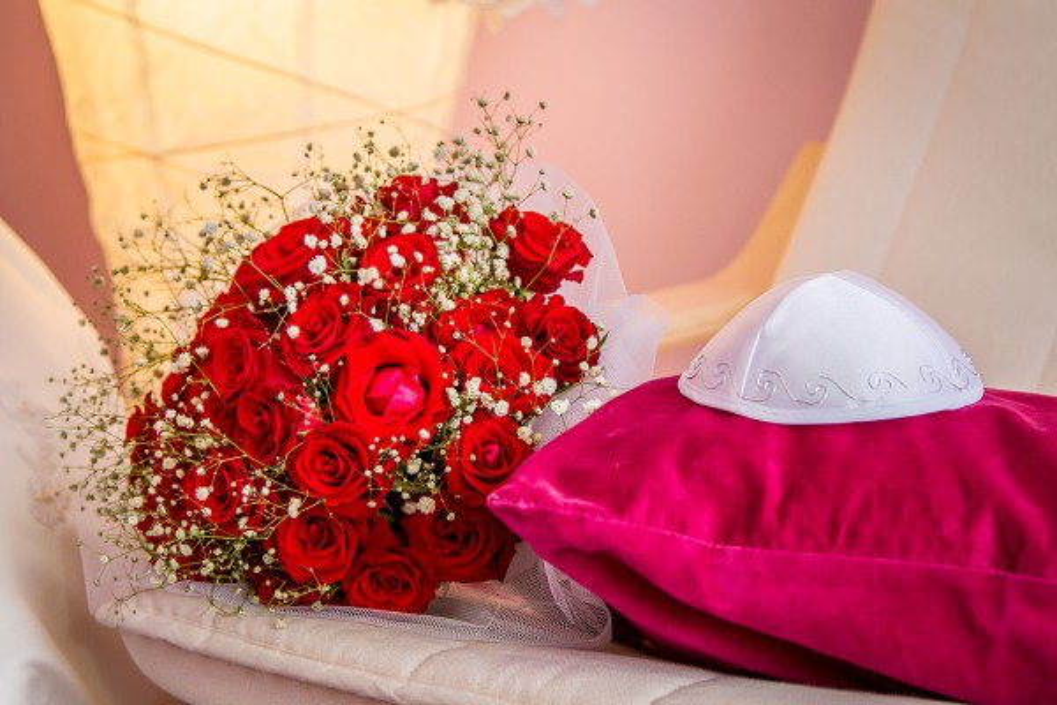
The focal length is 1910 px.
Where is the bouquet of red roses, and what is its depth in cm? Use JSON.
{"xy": [340, 379], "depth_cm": 101.7}
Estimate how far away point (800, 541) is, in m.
0.90
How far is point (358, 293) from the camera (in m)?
1.05
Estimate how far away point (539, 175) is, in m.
1.21
